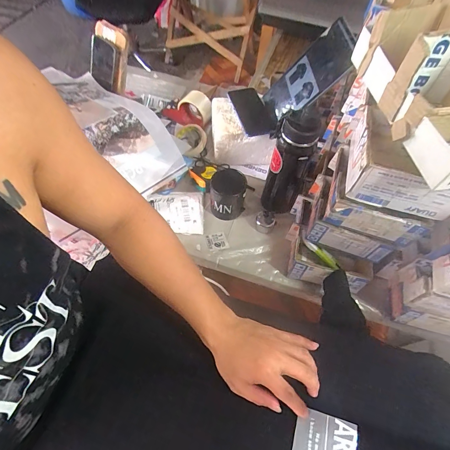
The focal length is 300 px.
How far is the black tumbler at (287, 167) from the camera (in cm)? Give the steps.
Edges: (310, 106), (277, 214)
Actual size ≈ 25.2 cm
Apparent size = sqrt((310 - 277)^2 + (214 - 106)^2) = 113 px
Distance from the camera = focal length * actual size / apparent size = 300 * 25.2 / 113 = 66.9 cm
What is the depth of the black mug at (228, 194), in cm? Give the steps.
Edges: (228, 167), (228, 220)
Actual size ≈ 12.6 cm
Apparent size = 220 - 167 = 53 px
Distance from the camera = focal length * actual size / apparent size = 300 * 12.6 / 53 = 71.3 cm
